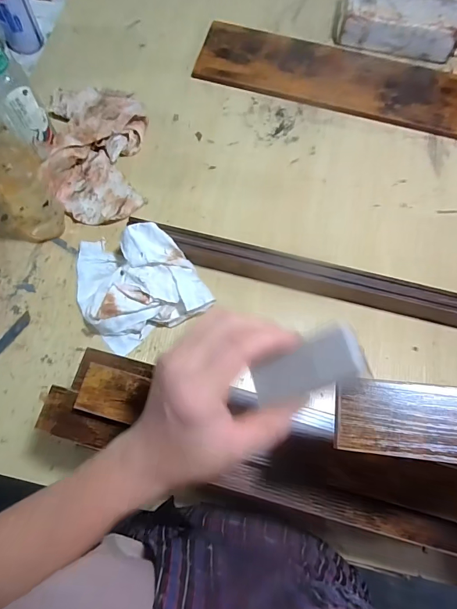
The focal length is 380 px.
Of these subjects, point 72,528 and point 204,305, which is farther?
point 204,305

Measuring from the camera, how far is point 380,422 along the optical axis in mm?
232

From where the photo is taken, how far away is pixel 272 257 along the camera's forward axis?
0.56 meters

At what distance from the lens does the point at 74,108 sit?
2.108ft

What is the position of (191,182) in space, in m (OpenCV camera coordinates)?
(-0.064, -0.203, 0.641)

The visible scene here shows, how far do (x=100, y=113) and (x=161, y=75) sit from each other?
170mm

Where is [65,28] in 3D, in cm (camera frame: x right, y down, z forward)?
(-31.7, -53.1, 74.4)

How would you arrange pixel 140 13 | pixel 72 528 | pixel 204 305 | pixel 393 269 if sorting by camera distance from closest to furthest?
pixel 72 528 < pixel 204 305 < pixel 393 269 < pixel 140 13

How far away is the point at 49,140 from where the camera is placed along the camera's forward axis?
602mm

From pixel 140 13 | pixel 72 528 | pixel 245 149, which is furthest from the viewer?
pixel 140 13

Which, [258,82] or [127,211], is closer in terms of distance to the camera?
[127,211]

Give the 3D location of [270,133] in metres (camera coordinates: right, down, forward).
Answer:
(0.070, -0.297, 0.685)

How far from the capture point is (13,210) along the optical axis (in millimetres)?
486

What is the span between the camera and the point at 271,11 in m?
0.79

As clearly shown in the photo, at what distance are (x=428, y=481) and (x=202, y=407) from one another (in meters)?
0.26

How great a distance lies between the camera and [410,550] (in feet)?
1.51

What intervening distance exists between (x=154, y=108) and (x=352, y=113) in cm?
35.0

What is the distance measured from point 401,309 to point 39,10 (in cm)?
88.5

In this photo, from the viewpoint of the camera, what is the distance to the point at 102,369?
1.147 ft

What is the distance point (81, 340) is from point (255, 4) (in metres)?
0.75

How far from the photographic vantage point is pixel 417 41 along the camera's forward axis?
28.88 inches

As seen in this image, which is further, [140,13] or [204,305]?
[140,13]

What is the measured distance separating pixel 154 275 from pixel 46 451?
0.27 m
